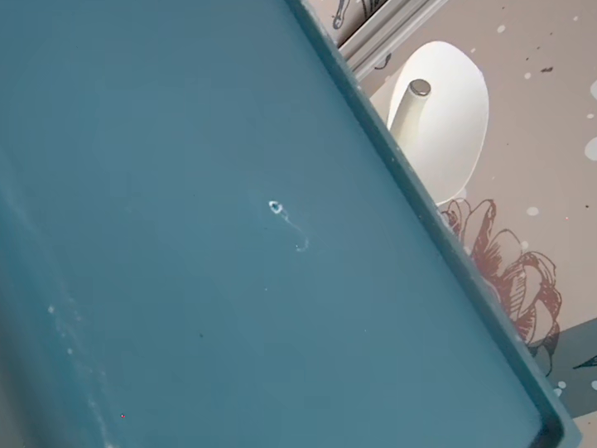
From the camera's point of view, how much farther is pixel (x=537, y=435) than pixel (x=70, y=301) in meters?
Approximately 0.121 metres.
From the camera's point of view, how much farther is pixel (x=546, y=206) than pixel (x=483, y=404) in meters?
Approximately 0.575 metres.
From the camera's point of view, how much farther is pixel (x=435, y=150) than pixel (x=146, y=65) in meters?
Approximately 0.452 metres.
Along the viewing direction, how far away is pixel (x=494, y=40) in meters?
Approximately 0.811 metres.
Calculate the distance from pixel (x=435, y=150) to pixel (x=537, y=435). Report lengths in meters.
Approximately 0.415 metres.
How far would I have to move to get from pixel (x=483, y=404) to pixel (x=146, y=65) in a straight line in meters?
Approximately 0.144 metres.
